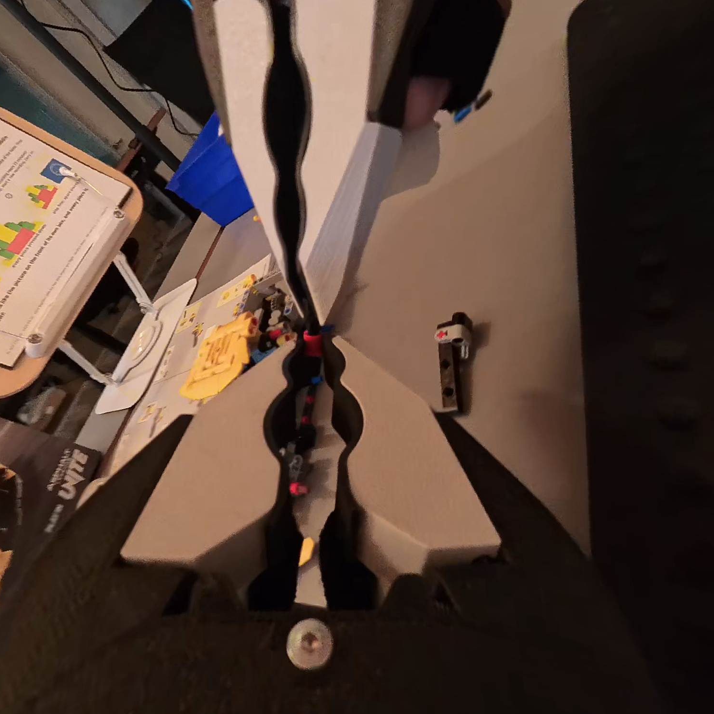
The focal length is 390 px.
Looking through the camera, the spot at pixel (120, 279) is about 2.25 m away.
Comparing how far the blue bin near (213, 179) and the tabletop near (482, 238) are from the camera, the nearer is the tabletop.
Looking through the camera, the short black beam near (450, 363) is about 0.21 m away.
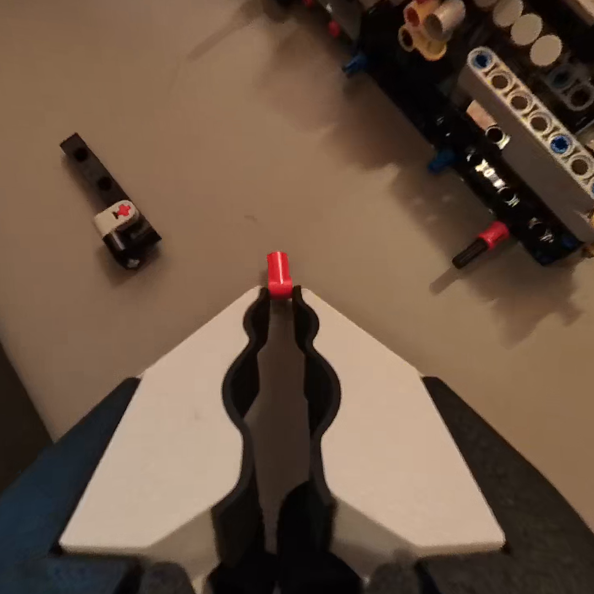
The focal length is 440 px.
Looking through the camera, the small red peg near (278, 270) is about 0.15 m away.
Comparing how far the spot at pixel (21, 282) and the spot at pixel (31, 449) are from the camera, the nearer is the spot at pixel (31, 449).
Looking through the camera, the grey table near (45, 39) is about 0.18 m away.
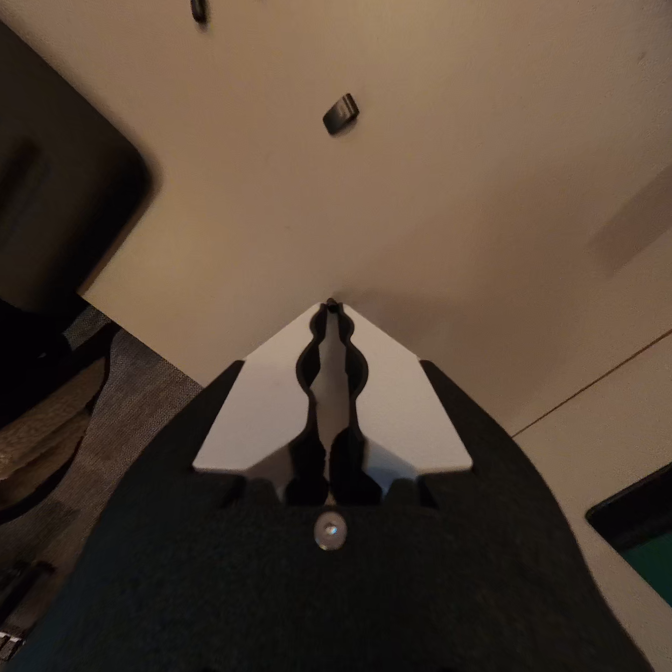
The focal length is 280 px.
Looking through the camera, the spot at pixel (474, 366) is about 0.17 m away.
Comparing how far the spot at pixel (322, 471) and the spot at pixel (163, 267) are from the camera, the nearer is the spot at pixel (163, 267).
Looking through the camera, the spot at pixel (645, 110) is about 0.13 m away.
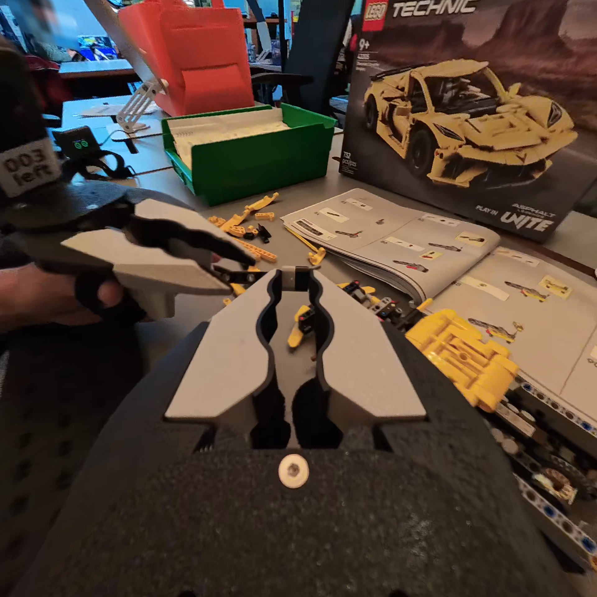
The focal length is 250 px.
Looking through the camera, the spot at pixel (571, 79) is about 0.28 m away.
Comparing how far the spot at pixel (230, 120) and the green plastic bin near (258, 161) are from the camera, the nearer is the green plastic bin near (258, 161).
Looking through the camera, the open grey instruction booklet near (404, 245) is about 0.34 m away.
